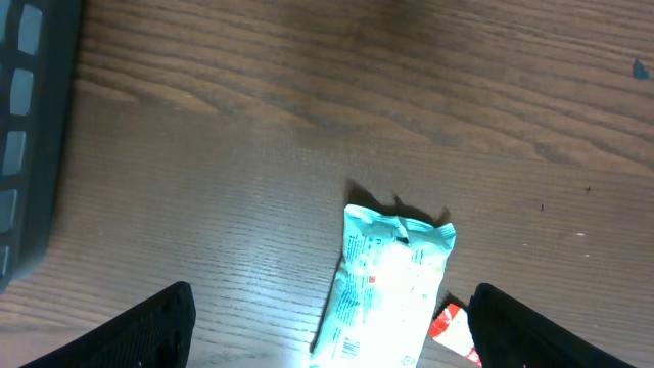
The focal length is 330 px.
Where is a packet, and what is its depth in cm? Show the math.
Pixel: (395, 248)
Endpoints: (333, 285), (433, 307)
Size in pixels = √((433 − 333)² + (307 − 285)²) = 102 px
Physical size ≈ 7.4 cm
Distance = focal length × physical size / size in pixels = 330 × 7.4 / 102 = 23.9 cm
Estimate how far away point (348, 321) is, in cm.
23.9
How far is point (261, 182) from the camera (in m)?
0.252
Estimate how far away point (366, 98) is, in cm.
24.8
